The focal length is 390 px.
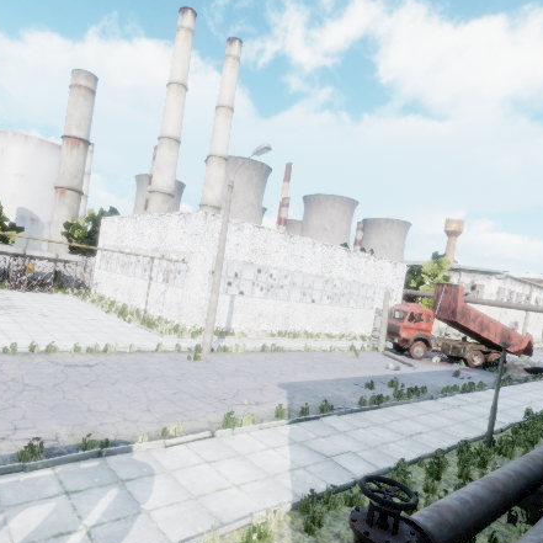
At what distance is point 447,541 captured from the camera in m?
5.42

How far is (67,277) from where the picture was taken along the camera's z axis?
39.7m

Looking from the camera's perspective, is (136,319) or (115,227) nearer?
(136,319)

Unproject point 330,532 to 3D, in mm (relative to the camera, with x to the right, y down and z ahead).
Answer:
(991, 4547, 6882)

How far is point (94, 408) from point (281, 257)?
854 inches

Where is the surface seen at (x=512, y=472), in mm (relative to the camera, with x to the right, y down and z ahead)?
(4465, 3787, 7887)

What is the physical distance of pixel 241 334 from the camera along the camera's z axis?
2596 centimetres

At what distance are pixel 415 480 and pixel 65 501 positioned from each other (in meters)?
7.08

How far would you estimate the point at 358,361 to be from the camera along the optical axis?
25.1m

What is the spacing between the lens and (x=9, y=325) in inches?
715

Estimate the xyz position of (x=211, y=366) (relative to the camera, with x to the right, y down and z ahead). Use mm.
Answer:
(-2751, 4238, 17201)

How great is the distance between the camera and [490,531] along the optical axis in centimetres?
805

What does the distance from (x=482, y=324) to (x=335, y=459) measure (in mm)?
24783

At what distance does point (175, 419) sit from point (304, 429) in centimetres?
382

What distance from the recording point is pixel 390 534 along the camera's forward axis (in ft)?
15.0

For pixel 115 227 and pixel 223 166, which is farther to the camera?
pixel 223 166

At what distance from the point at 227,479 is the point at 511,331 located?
1153 inches

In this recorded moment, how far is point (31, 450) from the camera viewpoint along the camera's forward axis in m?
7.02

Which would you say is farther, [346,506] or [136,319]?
[136,319]

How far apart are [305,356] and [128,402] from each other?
14.1 meters

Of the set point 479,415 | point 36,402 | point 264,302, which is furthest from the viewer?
point 264,302

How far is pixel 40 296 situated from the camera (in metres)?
30.8

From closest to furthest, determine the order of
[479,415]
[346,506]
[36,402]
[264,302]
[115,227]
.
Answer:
[346,506], [36,402], [479,415], [264,302], [115,227]
